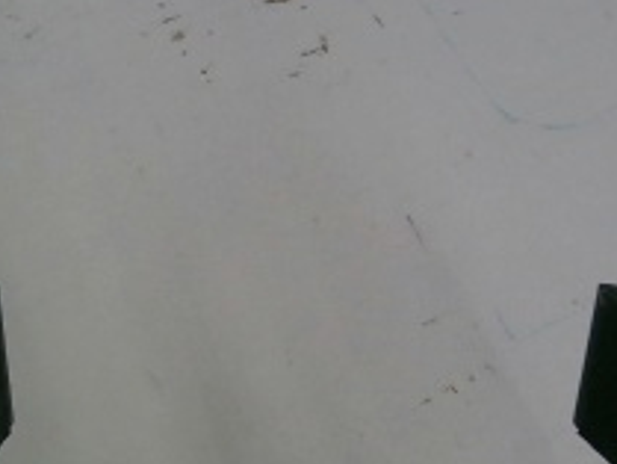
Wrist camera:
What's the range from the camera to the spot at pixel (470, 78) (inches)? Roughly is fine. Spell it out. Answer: Twelve inches
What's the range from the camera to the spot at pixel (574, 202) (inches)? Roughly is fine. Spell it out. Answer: Twelve inches
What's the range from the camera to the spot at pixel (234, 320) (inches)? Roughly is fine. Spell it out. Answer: Ten inches
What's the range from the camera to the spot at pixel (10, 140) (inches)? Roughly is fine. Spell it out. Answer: Eleven inches
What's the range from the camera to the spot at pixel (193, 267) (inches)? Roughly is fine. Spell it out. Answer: Ten inches
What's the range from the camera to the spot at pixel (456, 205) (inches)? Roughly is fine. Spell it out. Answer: Eleven inches
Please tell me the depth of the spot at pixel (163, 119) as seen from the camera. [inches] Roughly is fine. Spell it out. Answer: Eleven inches
